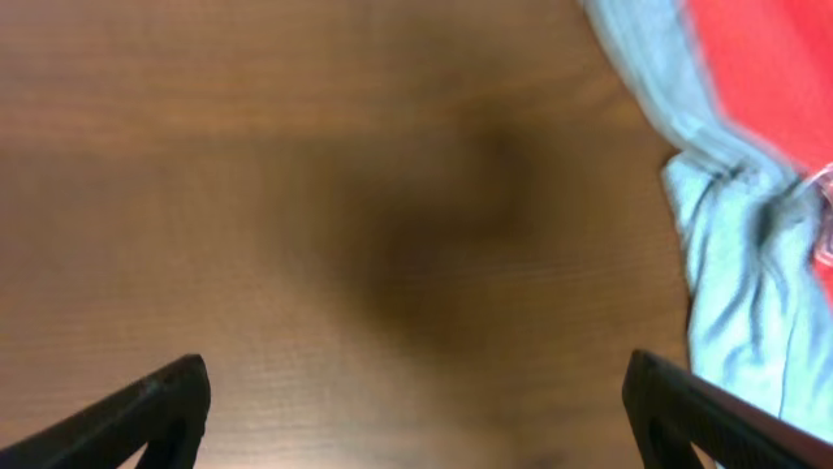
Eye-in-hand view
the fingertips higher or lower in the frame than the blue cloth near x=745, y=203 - Lower
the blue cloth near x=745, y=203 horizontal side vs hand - Right
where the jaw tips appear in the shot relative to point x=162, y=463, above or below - Above
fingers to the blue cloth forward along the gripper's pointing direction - 0.154 m
